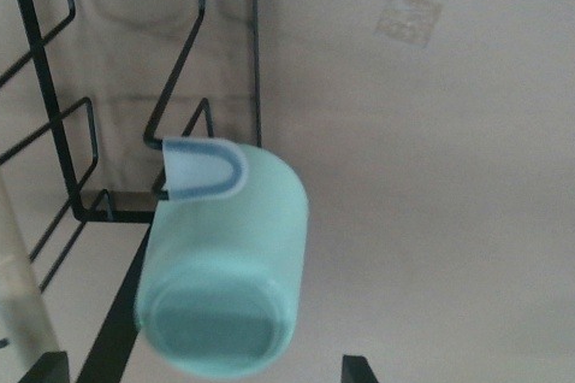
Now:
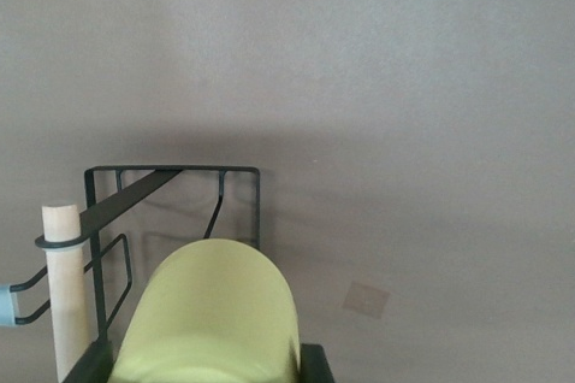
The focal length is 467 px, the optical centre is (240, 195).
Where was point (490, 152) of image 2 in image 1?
out of view
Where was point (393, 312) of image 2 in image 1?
[445, 36]
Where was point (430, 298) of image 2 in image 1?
[499, 10]
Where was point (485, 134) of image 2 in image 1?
out of view
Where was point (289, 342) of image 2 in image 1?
moved
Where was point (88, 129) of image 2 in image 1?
out of view
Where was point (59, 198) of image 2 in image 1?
out of view
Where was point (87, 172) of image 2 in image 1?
out of view
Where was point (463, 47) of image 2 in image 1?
out of view
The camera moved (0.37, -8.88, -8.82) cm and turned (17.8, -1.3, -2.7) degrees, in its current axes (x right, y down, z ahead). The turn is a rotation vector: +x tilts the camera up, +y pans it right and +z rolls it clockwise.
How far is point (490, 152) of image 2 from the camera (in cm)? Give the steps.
Same point in image 1: out of view, so can't triangulate
Depth by eye ~ 31.8 cm
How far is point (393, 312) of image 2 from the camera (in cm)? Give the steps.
Same point in image 1: (445, 36)
Lens distortion: small
With the camera's turn undone = (445, 36) rotated by (-17.8, 1.3, 2.7) degrees = (451, 195)
Disparity in y = 195 - 312 = -117 px
Pixels from centre = 195 - 195 = 0 px
Depth = (focal length * move down - pixels from centre * move ahead) / disparity = (467 * (-8.88) - 0 * (-8.82)) / (-117) = (-4146.96 - 0) / (-117) = -4146.96 / (-117) = 35.4 cm
